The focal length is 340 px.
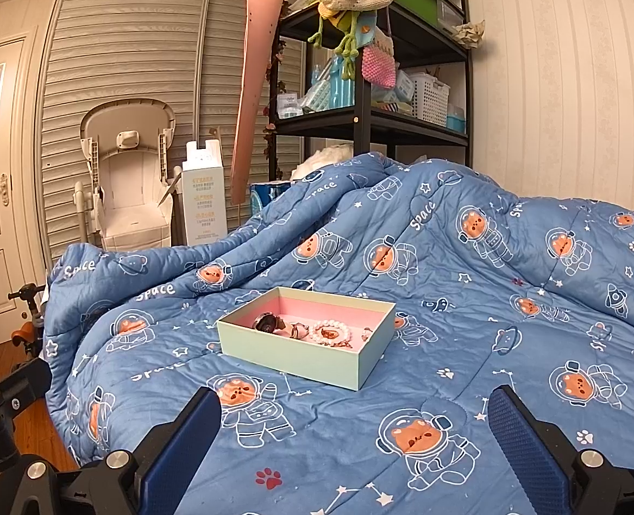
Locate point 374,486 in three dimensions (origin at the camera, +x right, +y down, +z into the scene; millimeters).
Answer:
(41, 178, 213)

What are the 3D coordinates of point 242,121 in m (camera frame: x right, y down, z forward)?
(-0.253, -0.451, 1.030)

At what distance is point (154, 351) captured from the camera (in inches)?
15.99

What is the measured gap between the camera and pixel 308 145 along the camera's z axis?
222.0cm

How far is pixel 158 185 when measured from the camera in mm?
1449

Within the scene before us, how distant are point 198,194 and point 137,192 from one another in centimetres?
84.5

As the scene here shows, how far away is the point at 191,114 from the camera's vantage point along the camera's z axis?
62.67 inches

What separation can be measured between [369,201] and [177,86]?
1.45m

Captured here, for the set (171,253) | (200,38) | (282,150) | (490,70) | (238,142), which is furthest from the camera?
(282,150)

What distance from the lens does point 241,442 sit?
0.849ft

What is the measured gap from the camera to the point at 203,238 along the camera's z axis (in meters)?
0.87

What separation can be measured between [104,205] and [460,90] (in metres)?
1.73

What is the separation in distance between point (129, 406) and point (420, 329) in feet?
1.33

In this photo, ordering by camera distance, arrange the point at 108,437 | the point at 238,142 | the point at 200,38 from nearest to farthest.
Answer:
the point at 108,437, the point at 238,142, the point at 200,38

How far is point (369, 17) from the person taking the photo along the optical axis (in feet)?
2.57

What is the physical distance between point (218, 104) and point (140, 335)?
1.61 metres

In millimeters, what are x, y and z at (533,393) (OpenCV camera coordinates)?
(247, 152, 301)

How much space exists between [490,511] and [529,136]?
1485mm

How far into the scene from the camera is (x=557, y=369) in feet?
1.07

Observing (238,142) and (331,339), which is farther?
(238,142)

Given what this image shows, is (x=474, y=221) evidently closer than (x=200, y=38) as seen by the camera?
Yes

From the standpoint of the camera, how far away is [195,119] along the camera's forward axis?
63.52 inches

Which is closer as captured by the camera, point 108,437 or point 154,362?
point 108,437
